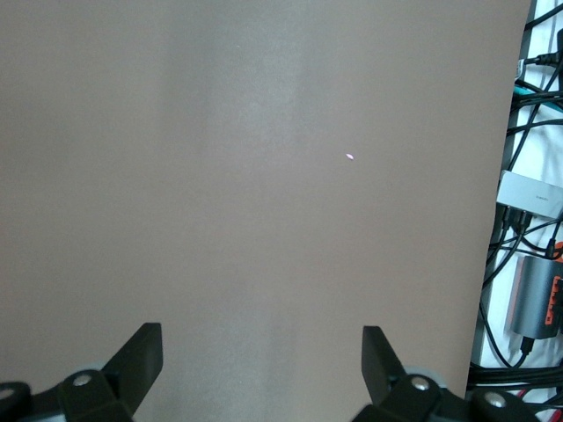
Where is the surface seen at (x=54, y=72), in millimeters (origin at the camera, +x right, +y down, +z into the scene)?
(-227, -140, 333)

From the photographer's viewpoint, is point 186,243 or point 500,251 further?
point 500,251

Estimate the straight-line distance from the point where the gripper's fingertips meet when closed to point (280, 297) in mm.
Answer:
209

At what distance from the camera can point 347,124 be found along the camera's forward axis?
372 millimetres

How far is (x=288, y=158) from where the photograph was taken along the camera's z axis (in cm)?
36.6

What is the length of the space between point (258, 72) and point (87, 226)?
23.6 cm

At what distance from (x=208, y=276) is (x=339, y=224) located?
15.2 cm

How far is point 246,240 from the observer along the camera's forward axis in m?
0.364

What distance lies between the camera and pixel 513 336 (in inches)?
16.48

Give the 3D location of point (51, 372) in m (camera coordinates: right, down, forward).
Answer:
(-0.237, 0.160, 0.344)

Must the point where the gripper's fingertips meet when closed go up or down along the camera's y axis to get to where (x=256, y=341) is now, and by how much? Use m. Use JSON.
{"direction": "down", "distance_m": 0.076}

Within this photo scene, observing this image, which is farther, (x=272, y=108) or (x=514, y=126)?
(x=514, y=126)

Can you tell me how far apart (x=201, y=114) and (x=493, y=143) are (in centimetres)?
33.2

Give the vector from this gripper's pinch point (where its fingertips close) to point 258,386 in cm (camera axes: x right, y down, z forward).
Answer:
(-1.8, 12.6, 20.7)

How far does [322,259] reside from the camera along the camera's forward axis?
14.76 inches

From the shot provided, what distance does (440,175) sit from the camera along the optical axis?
388mm

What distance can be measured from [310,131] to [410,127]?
0.114 m

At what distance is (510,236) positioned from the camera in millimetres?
417

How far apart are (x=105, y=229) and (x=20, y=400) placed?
0.274m

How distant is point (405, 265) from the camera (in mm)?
387

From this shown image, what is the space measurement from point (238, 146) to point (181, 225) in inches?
4.02

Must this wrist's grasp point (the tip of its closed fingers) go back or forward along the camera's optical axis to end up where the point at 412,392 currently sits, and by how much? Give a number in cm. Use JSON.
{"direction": "back", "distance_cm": 6.4}

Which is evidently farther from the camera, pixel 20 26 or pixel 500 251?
pixel 500 251

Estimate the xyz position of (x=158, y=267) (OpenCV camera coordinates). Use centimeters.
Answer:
(-13.0, 5.5, 35.3)

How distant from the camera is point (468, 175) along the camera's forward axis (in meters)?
0.393
